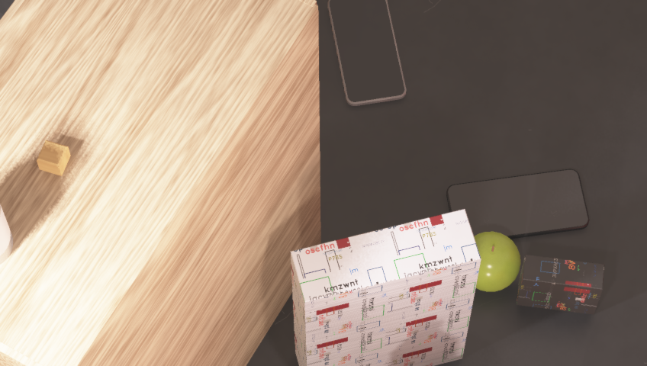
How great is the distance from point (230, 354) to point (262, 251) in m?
0.149

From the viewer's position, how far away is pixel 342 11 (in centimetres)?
228.3

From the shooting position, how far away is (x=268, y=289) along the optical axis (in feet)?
6.605

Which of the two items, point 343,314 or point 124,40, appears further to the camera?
point 343,314

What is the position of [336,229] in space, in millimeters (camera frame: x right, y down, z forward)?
(15, 54, 2165)

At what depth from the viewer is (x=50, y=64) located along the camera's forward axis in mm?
1639

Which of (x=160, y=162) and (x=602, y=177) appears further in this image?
(x=602, y=177)

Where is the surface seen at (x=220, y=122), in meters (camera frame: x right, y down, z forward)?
(-0.089, -0.053, 1.613)

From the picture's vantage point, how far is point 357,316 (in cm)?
188.9

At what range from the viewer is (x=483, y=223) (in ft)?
7.083

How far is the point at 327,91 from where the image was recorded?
2.243 metres

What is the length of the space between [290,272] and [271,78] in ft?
1.559

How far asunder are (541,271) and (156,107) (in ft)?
1.993

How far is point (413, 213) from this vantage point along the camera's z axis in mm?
2174

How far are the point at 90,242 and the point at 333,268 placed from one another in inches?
13.31

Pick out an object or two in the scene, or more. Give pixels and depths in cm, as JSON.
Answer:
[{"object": "box", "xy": [387, 295], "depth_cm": 185.7}]

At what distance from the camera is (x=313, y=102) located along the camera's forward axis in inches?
71.34

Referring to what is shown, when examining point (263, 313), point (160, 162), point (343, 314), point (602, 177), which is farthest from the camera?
point (602, 177)
